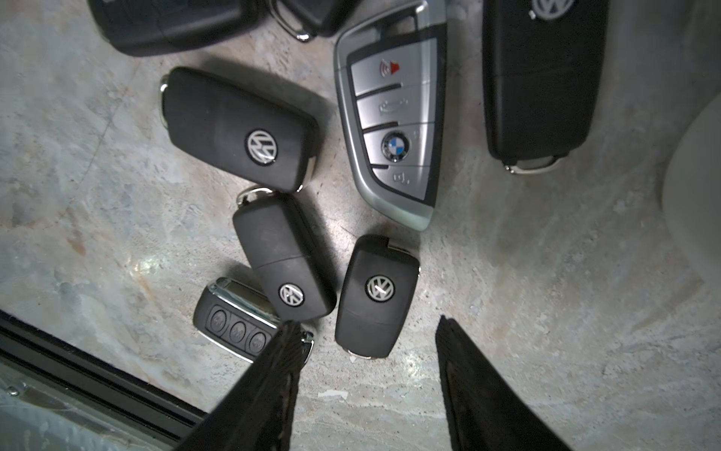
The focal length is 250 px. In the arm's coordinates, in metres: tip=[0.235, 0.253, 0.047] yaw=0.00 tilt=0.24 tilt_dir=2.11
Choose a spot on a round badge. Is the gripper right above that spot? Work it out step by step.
Round badge: pixel (376, 288)
Spot straight below the gripper: (373, 317)
Offset right in the image ≈ 0.002 m
Offset up in the image ≈ 0.015 m
Image right, in the arm's axes = (cos(yaw), sin(yaw)) = (cos(0.00), sin(0.00)) = (1.000, 0.000)
Image up, in the arm's axes = (-sin(yaw), cos(yaw)) = (0.000, 1.000)
Move = offset right × image right + offset up × image up = 0.002 × (1.000, 0.000) + 0.015 × (0.000, 1.000) = (0.002, 0.015) m
Target = tip + move = (0.235, 0.253) + (0.002, 0.015) = (0.237, 0.268) m
Distance to move = √(0.002² + 0.015²) = 0.015 m
Lined up (within 0.02 m)? 0.015 < 0.02, so yes
